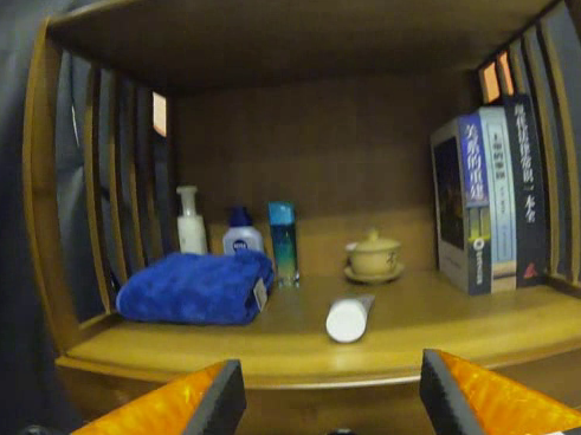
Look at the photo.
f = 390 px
Operator: Tell me how much more distant point (365, 54) is than point (52, 324).
(a) 18.1 cm (b) 11.2 cm (c) 29.1 cm
Robot: a
Operator: What's the straight distance from the brown wooden cabinet at (329, 240) over to point (514, 151)?
(a) 33.9 cm (b) 52.3 cm
Robot: a
Operator: Tell me the distance from the viewpoint to the brown wooden cabinet at (329, 240).
(a) 31.2 cm (b) 64.1 cm (c) 15.2 cm
Robot: b
Operator: Need depth of point (388, 77) from the camera.
(a) 31.0 cm (b) 15.9 cm (c) 60.4 cm (d) 117.7 cm
Robot: c
Operator: For point (213, 240) and point (514, 151), which is farther from the camera?
(a) point (514, 151) (b) point (213, 240)
Robot: b
